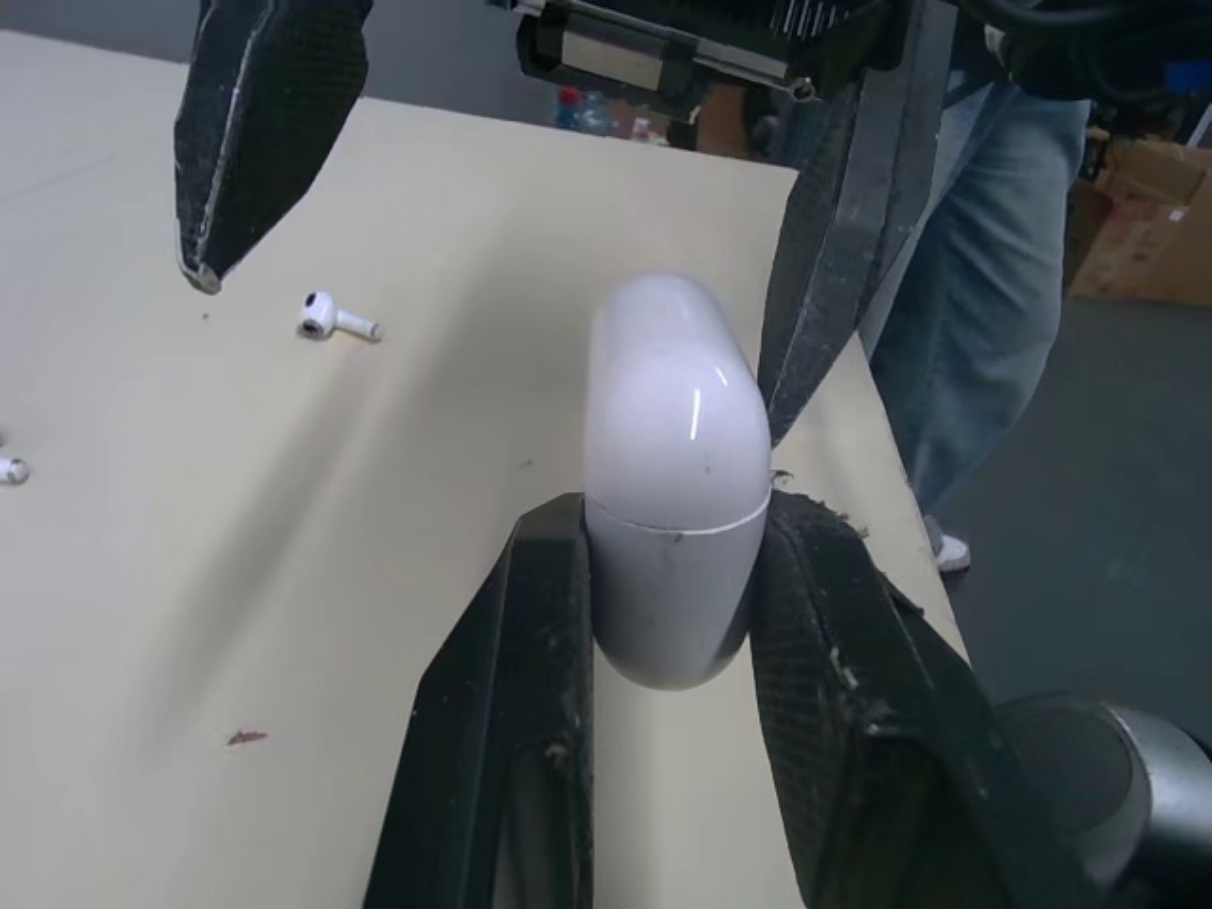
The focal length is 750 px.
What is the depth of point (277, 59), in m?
0.097
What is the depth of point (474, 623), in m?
0.069
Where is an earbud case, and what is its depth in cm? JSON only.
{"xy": [673, 425], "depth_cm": 7.5}
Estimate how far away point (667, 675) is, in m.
0.086
